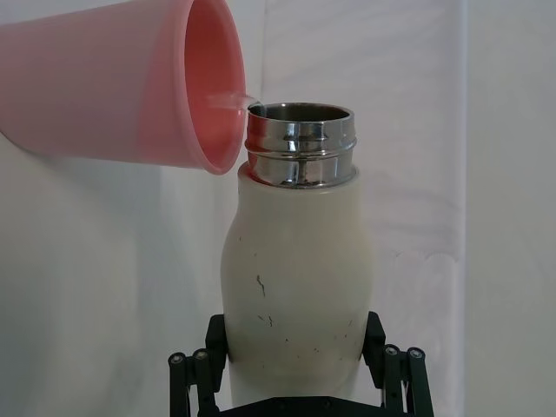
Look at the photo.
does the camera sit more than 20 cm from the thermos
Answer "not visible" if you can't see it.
no
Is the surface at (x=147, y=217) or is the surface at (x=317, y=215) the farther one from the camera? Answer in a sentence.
The surface at (x=147, y=217) is farther.
